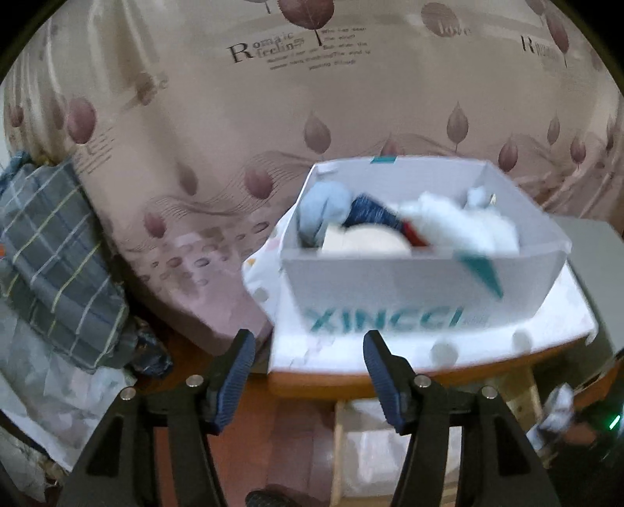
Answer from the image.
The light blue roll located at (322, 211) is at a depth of 9.0 inches.
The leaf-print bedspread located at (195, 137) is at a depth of 15.2 inches.
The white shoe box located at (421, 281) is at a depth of 6.9 inches.
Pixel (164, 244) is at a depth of 20.6 inches.
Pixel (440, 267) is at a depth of 6.4 inches.
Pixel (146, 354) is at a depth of 26.4 inches.
